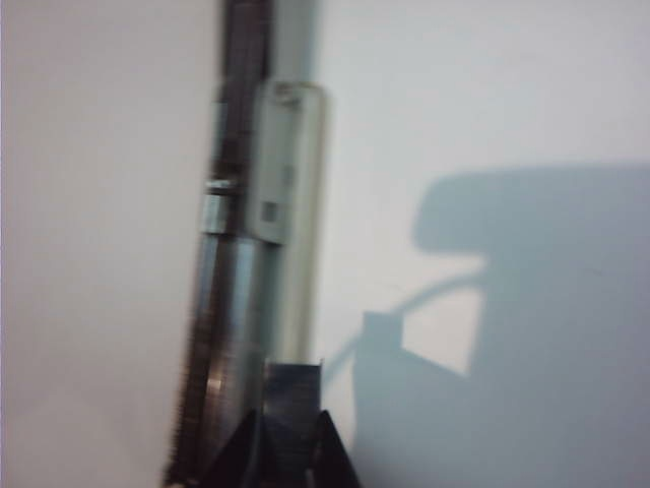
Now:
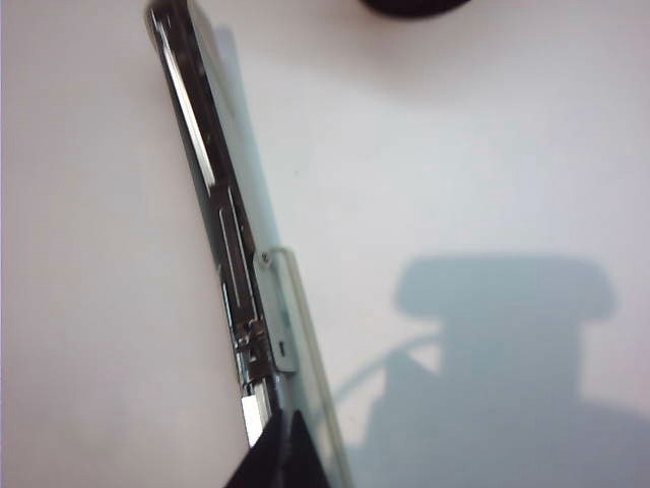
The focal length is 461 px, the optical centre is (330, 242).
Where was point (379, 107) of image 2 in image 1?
out of view
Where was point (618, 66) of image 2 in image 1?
out of view
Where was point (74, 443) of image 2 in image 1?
[75, 325]
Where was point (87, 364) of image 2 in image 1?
[82, 237]
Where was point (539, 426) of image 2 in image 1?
out of view
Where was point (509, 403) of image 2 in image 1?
[613, 257]
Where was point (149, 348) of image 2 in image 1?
[146, 215]
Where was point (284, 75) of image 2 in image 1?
out of view
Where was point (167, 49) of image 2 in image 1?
out of view
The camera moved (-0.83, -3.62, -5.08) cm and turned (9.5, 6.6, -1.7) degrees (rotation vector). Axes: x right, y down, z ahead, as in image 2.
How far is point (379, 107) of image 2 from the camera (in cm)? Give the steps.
Same point in image 1: out of view, so can't triangulate
Depth by eye ≈ 23.3 cm
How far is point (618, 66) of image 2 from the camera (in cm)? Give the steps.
Same point in image 1: out of view, so can't triangulate
Depth by eye ≈ 20.6 cm
